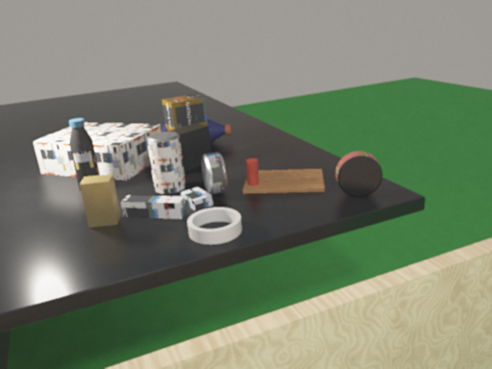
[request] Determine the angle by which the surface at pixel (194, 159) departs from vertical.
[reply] About 0 degrees.
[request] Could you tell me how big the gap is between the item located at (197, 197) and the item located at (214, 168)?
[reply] About 1.1 cm.
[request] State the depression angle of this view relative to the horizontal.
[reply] About 22 degrees.
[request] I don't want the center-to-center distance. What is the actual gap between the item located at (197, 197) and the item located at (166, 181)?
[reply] About 4.4 cm.
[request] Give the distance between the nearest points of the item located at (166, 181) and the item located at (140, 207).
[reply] About 7.6 cm.
